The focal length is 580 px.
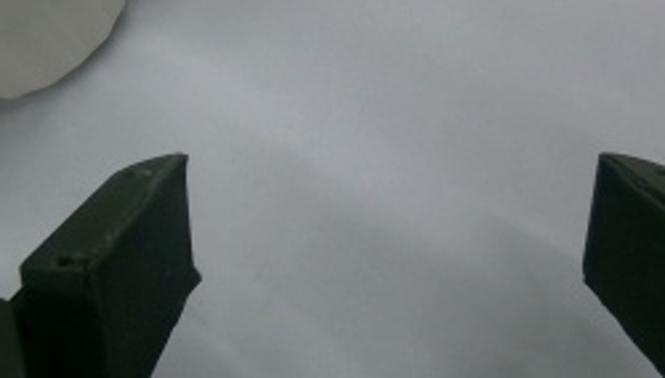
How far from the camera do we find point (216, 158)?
135 mm

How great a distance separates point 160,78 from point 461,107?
0.245 ft

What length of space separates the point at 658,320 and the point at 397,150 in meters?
0.066

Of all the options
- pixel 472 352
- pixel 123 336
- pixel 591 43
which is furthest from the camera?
pixel 591 43

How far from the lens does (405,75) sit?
0.452 ft

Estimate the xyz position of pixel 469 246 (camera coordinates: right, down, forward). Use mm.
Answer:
(29, 12, 121)

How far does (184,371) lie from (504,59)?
0.099 m

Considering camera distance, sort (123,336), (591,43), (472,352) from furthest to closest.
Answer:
(591,43) → (472,352) → (123,336)

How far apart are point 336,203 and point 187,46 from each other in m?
0.059

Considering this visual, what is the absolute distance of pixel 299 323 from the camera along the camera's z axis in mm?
120

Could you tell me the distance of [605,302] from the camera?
92 millimetres

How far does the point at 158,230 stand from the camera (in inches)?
3.22

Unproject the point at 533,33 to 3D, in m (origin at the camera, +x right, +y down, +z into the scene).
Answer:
(0.049, -0.038, 0.138)

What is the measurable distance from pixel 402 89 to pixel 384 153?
0.017 meters

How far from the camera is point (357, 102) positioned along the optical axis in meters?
0.137

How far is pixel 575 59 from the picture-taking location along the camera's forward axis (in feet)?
0.441

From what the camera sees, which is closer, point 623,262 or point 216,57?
point 623,262

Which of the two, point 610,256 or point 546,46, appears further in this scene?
point 546,46

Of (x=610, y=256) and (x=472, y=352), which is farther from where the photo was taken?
(x=472, y=352)

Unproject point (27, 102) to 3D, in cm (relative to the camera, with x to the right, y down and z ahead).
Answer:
(-7.7, -2.2, 14.6)

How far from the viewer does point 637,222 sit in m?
0.080

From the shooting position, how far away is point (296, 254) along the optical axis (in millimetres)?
125

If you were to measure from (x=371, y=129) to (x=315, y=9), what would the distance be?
0.125 feet
